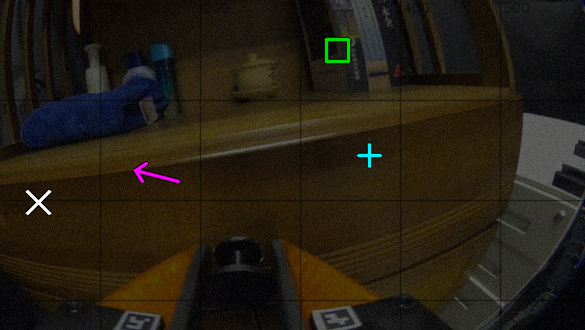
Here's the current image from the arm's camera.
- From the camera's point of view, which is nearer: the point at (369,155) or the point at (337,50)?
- The point at (369,155).
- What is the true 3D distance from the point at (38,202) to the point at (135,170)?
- About 9.8cm.
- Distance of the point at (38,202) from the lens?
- About 12.4cm.
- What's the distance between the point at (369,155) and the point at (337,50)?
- About 24.5cm.
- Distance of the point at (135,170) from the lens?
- About 13.6cm.
